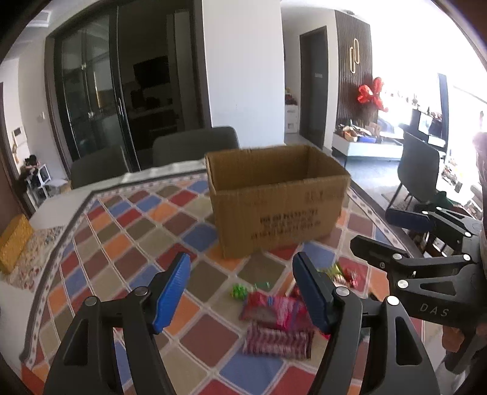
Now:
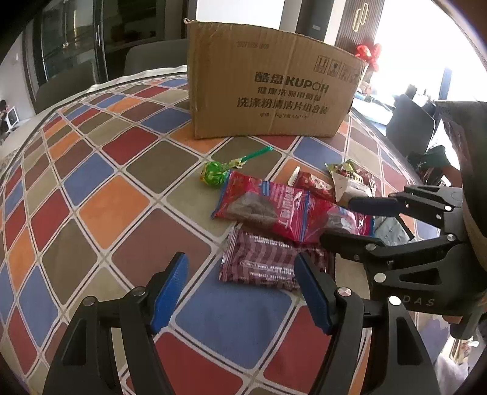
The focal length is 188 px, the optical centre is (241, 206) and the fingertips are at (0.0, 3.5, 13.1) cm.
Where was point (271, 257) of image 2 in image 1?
[272, 340]
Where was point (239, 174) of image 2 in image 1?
[254, 295]
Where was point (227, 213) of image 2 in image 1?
[247, 317]
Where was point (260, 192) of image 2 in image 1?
[267, 305]
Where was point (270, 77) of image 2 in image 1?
[271, 218]
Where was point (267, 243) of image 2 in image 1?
[270, 332]
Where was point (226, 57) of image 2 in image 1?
[238, 215]
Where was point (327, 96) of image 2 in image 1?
[318, 215]
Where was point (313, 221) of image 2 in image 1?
[299, 320]
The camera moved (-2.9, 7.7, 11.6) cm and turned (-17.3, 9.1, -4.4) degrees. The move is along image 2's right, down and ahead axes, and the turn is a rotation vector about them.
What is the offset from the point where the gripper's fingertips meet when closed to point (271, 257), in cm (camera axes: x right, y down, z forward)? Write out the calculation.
Same point in image 1: (272, 340)
Lens distortion: too large to triangulate
Depth by eye ≈ 14.0 cm
Right of the camera ≈ 2.4 cm
Down from the camera ≈ 3.9 cm
Offset = (right, down, depth) − fingertips = (2.4, 3.9, 14.0) − (0.0, 3.5, 13.1) = (2.4, 0.4, 0.9) cm
Between the fingers? maybe
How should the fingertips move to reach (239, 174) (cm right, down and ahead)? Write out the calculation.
Same point in image 1: (254, 295)
Lens distortion: too large to triangulate
Depth by eye ≈ 17.8 cm
Right of the camera = (x − centre x) × depth ÷ focal length = (239 − 241) × 17.8 ÷ 188 = -0.2 cm
Down from the camera = (y − centre y) × depth ÷ focal length = (174 − 206) × 17.8 ÷ 188 = -3.0 cm
Offset = (right, down, depth) − fingertips = (-0.2, -3.0, 17.8) − (0.0, 3.5, 13.1) = (-0.2, -6.5, 4.7) cm
Between the fingers? no
